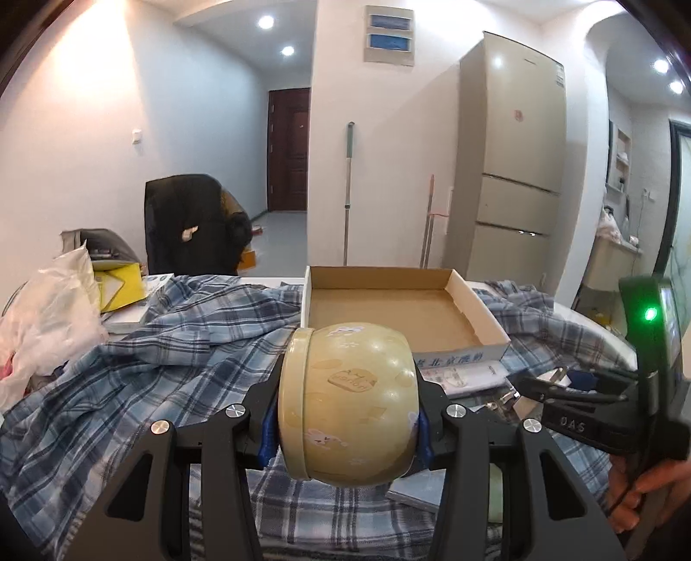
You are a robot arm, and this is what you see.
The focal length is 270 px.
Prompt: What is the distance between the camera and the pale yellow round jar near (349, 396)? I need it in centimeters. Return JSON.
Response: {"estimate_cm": 8}

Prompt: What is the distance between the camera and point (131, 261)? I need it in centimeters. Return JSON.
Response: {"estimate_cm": 41}

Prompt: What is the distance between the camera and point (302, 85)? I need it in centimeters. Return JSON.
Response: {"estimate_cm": 323}

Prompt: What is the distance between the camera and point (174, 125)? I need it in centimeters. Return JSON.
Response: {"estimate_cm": 158}

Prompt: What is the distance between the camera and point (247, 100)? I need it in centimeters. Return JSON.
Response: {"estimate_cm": 278}

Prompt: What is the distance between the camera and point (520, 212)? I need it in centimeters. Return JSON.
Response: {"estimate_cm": 110}

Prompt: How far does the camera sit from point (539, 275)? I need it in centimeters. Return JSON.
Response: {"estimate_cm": 125}

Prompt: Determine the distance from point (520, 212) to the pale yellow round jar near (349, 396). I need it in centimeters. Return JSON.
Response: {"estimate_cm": 143}

